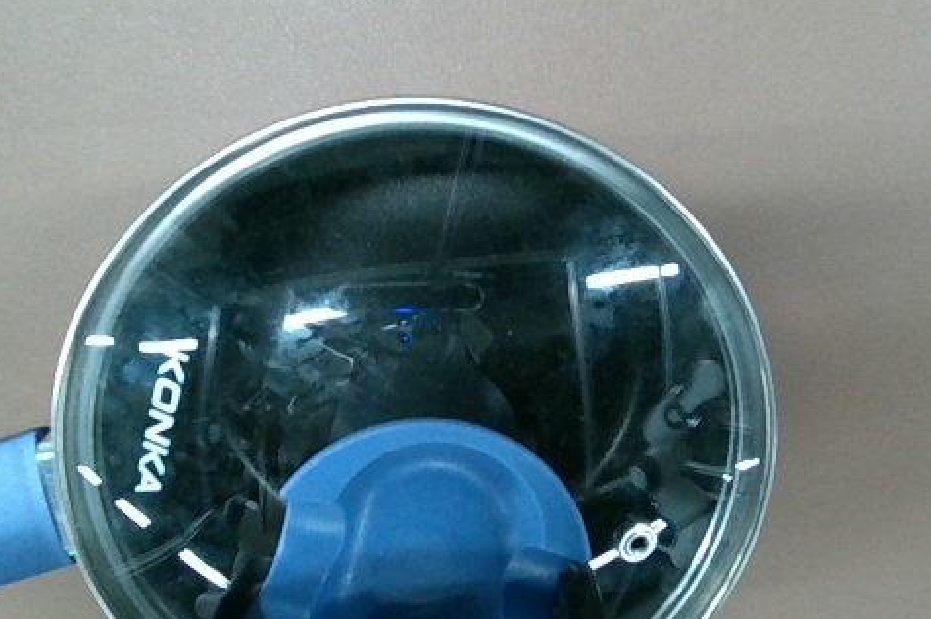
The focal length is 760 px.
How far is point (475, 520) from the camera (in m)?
0.15
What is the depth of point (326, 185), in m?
0.17
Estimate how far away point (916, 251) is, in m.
0.27
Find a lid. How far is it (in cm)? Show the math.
Position in the image: (373, 263)
Edges: (60, 366), (769, 377)
Size in pixels = √((769 − 60)² + (377 − 366)²) = 709 px
True size ≈ 16.8 cm
Distance from the camera = focal length × true size / size in pixels = 760 × 16.8 / 709 = 18.0 cm
